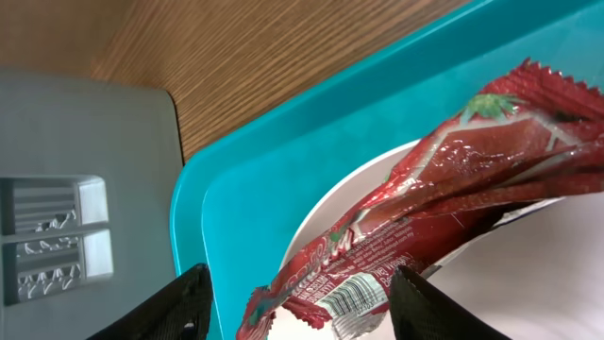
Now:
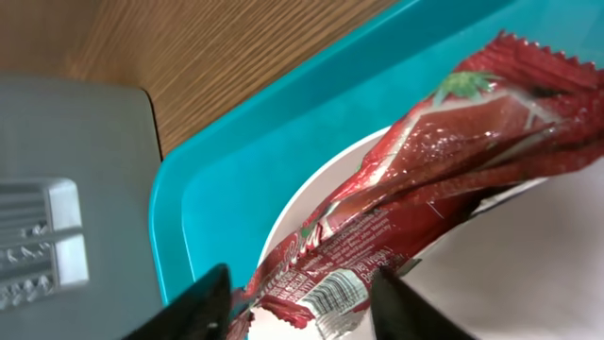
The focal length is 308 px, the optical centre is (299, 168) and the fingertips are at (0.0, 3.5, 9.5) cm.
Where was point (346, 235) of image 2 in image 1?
[370, 241]
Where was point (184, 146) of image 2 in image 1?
[207, 150]
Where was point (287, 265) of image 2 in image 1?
[318, 267]
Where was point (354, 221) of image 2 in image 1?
[385, 228]
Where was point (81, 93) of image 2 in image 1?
[111, 94]
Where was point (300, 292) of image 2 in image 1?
[320, 293]
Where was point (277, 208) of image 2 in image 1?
[300, 214]
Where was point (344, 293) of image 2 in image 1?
[363, 296]
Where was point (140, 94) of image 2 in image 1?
[163, 96]
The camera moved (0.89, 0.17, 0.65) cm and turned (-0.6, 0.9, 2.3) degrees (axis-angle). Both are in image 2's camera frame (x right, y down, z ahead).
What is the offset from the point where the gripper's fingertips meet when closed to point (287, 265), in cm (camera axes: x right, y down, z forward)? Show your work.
Match in image 1: (318, 267)
Lens distortion: small
Corrected for the turn = (318, 267) rotated by (0.6, -0.9, -2.3) degrees = (317, 263)
Shift in x = 317 - 287 = 30 px
Pixels from centre = 317 - 299 = 18 px
Depth = (focal length * move right - pixels from centre * move ahead) / shift = (308 * 0.89 - 18 * 0.65) / 30 = (274.12 - 11.7) / 30 = 262.42 / 30 = 8.7 cm
Right of the camera = (x - centre x) * depth / focal length = (287 - 299) * 8.7 / 308 = -0.3 cm
Down from the camera = (y - centre y) * depth / focal length = (265 - 168) * 8.7 / 308 = 2.7 cm
Offset = (right, down, depth) - fingertips = (-0.3, 2.7, 8.7) - (0.0, 3.5, 9.5) = (-0.3, -0.8, -0.8) cm
If I closed now, would that point be between the fingertips? yes
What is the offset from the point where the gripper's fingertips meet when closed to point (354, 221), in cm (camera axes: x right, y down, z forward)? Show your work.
Match in image 1: (385, 228)
Lens distortion: small
Corrected for the turn = (385, 228) rotated by (0.6, -0.9, -2.3) degrees = (382, 221)
Shift in x = 382 - 354 = 28 px
Pixels from centre = 382 - 299 = 83 px
Depth = (focal length * move right - pixels from centre * move ahead) / shift = (308 * 0.89 - 83 * 0.65) / 28 = (274.12 - 53.95) / 28 = 220.17 / 28 = 7.9 cm
Right of the camera = (x - centre x) * depth / focal length = (354 - 299) * 7.9 / 308 = 1.4 cm
Down from the camera = (y - centre y) * depth / focal length = (221 - 168) * 7.9 / 308 = 1.4 cm
Offset = (right, down, depth) - fingertips = (1.4, 1.4, 7.9) - (0.0, 3.5, 9.5) = (1.4, -2.1, -1.6) cm
If I closed now, would that point be between the fingertips? no
